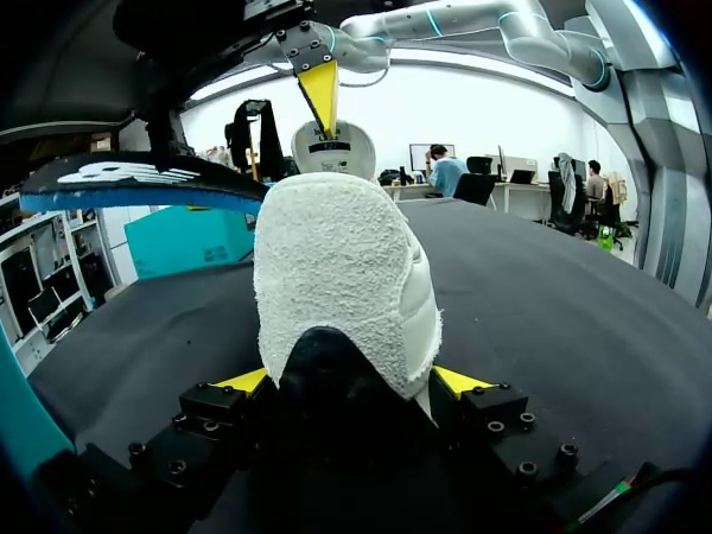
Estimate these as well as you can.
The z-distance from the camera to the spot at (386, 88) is 2.6 metres.
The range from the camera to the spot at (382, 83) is 2.6 metres.
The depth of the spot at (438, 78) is 2.6 metres.
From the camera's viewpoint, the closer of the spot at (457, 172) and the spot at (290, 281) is the spot at (290, 281).
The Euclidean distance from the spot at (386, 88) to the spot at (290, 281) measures 3.5 metres.
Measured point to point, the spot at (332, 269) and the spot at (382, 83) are 3.5 metres apart.
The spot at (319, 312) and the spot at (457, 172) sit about 2.4 metres from each other.
